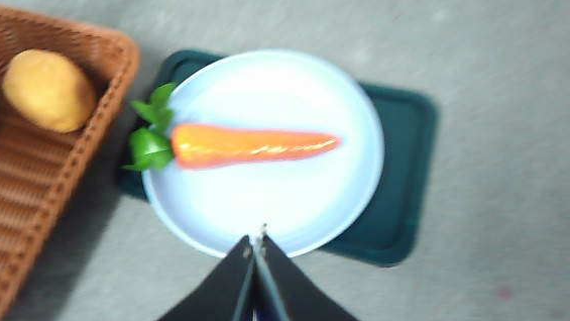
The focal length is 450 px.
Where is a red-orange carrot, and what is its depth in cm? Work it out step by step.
Pixel: (201, 145)
Edges: (172, 145), (337, 145)
Apparent size = 337 - 172 = 165 px
True size ~ 13.7 cm
Distance = focal length * true size / apparent size = 450 * 13.7 / 165 = 37.4 cm
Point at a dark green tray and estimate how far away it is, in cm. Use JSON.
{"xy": [380, 238], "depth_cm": 36.4}
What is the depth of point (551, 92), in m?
0.41
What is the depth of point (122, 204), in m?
0.40
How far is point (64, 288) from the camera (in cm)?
37.7
